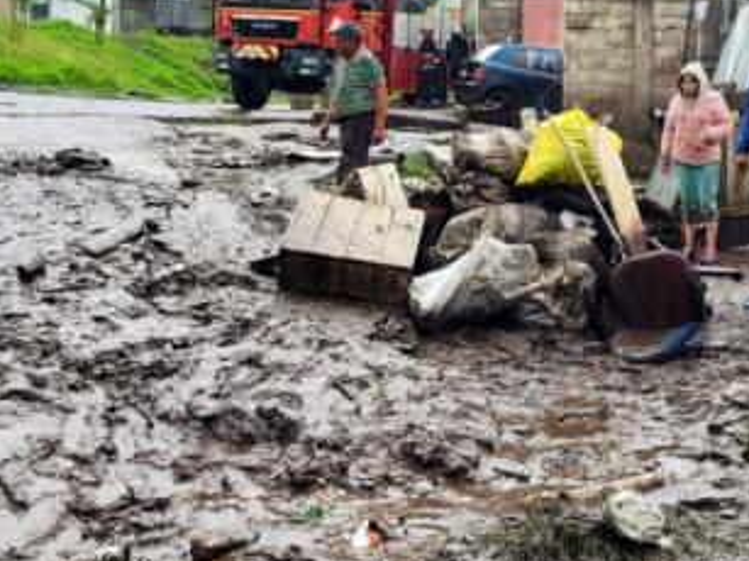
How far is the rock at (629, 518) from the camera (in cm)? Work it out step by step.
Edge pixels: (601, 518), (666, 518)
Real size ≈ 22.8 cm
Size in the image = 666 - 601 = 65 px
Focal length ≈ 1380 px
Depth = focal length * real size / size in the image = 1380 * 22.8 / 65 = 484.1 cm
